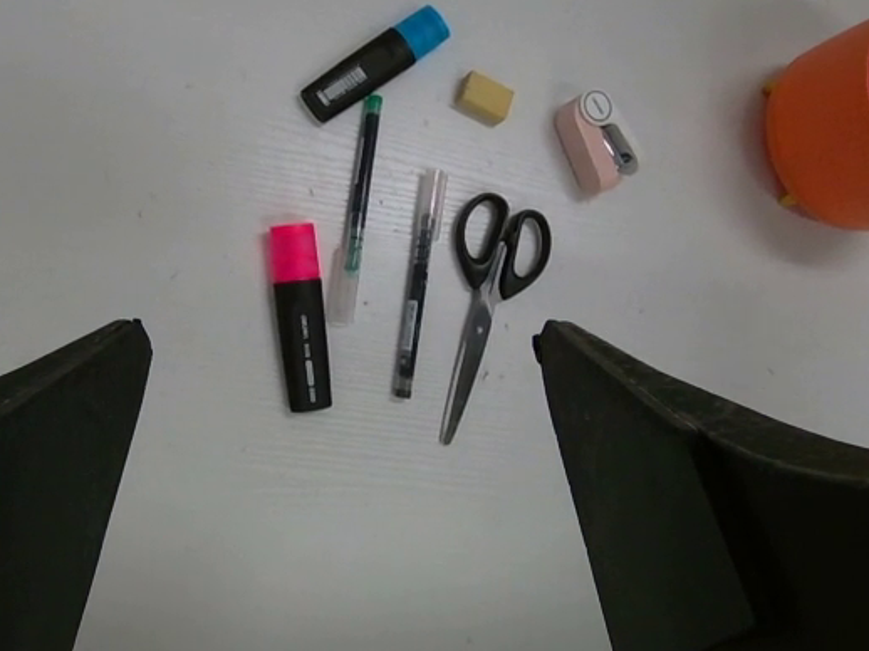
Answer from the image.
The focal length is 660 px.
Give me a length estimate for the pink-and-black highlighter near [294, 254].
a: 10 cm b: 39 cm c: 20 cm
a
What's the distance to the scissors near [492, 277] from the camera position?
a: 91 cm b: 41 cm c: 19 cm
b
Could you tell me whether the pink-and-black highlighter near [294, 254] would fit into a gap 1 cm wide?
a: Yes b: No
b
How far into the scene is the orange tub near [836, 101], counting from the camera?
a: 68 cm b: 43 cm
b
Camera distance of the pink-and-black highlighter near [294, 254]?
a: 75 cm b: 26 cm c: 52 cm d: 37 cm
d
